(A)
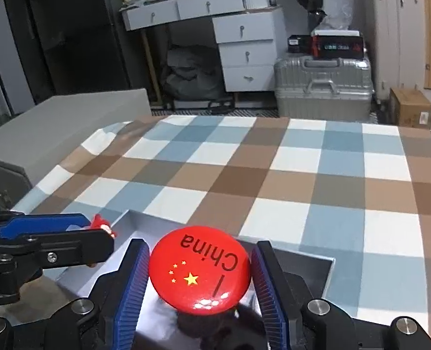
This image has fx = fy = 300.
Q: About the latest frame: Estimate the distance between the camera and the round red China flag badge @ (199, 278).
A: 0.115 metres
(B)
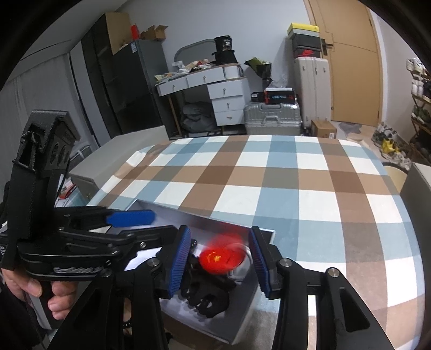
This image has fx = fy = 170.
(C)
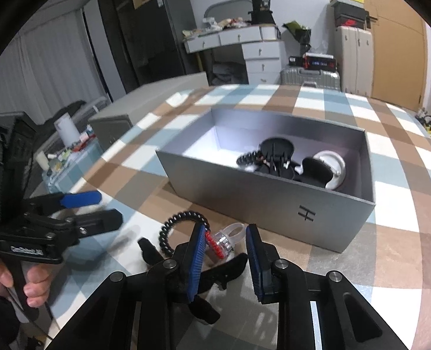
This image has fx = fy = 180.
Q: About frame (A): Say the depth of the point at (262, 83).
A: 1.679 metres
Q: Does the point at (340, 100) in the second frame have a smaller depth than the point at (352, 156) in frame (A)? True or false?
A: false
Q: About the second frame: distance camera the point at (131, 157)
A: 0.482 metres
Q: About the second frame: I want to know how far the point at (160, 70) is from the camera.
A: 1.623 metres
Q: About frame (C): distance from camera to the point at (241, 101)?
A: 0.400 metres
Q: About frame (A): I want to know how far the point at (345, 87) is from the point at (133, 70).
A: 1.403 metres
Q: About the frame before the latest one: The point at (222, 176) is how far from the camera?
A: 0.323 metres
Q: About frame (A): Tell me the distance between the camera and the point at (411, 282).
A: 0.215 metres
